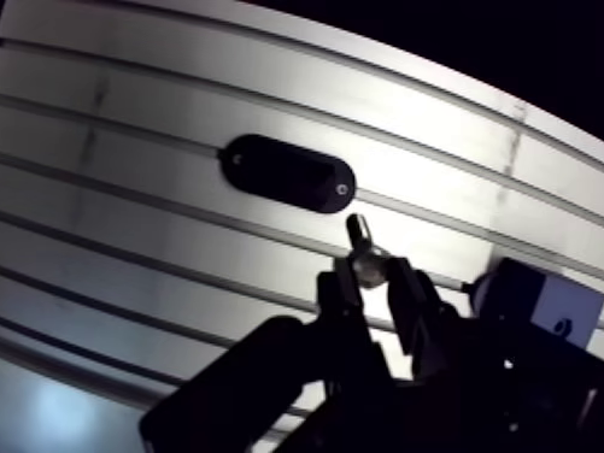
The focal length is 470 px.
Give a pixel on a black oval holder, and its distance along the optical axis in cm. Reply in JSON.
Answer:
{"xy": [287, 172], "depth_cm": 34.7}

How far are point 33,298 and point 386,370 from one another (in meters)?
0.362

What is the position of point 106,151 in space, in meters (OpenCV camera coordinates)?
(-0.155, -0.061, 0.343)

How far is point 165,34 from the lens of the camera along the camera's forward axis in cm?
33.2

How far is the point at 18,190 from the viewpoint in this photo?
13.42 inches

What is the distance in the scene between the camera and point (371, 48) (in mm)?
347

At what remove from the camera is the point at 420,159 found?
364 millimetres

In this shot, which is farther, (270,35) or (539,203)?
(539,203)

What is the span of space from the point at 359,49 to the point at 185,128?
0.494 feet

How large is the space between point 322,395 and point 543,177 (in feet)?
0.910

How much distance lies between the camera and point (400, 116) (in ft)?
1.171

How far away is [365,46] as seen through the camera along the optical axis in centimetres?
34.7

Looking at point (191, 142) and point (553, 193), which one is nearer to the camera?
point (191, 142)

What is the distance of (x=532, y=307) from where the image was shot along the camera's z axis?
0.322 metres

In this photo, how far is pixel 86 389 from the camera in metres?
0.360

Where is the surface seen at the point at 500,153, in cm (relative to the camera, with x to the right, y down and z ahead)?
(17.1, -6.3, 36.9)

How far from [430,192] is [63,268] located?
12.37 inches

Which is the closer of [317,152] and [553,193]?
[317,152]

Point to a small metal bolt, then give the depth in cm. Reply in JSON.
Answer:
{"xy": [362, 245], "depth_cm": 18.6}
